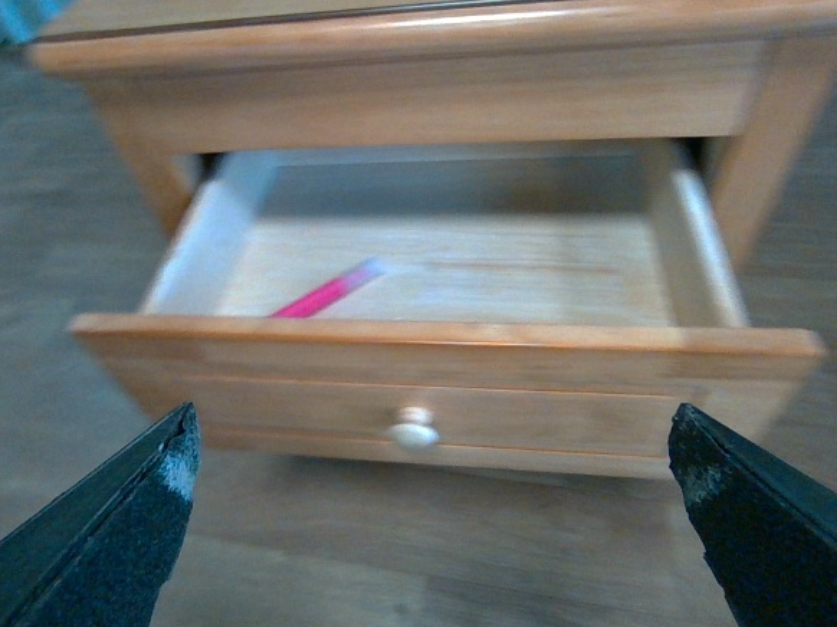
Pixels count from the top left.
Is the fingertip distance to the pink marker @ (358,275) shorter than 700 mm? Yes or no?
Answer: yes
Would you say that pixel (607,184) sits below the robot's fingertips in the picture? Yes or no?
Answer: no
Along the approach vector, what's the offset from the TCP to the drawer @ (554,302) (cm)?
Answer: 27.2 cm
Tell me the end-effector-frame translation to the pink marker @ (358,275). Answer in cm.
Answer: left 2.4 cm, then down 14.4 cm, then forward 31.4 cm
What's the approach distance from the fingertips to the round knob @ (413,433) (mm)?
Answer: 164 mm
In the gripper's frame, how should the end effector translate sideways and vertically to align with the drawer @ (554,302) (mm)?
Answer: right 117 mm, then down 143 mm
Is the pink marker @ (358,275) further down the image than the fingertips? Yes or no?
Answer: no
